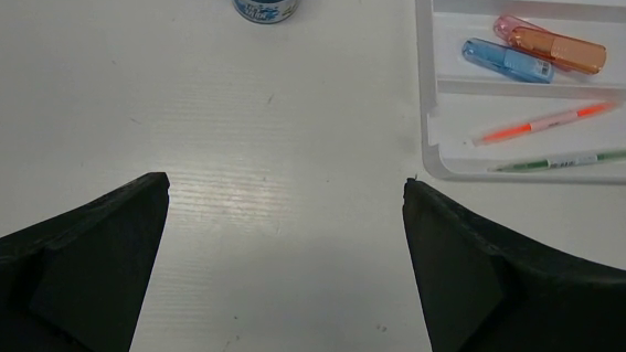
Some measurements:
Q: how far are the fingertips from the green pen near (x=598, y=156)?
37.0 centimeters
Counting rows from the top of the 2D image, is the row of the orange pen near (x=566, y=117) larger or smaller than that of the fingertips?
smaller
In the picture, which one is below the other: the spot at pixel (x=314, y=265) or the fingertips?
the spot at pixel (x=314, y=265)
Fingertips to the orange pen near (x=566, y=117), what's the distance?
35.4 centimeters
